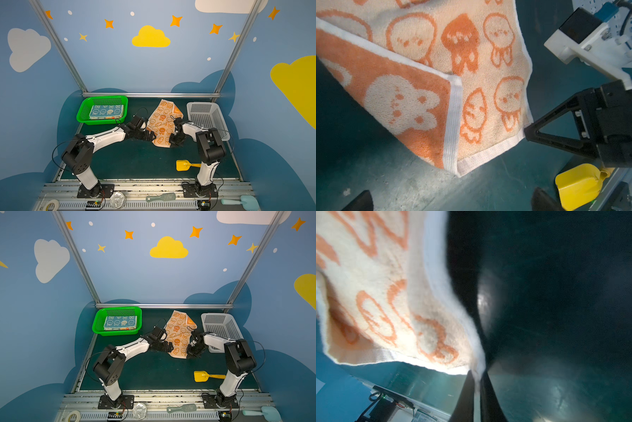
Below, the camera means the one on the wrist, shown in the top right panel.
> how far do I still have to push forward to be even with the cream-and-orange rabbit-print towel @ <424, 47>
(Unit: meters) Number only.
0.098
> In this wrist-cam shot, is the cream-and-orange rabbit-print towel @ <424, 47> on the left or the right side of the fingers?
left
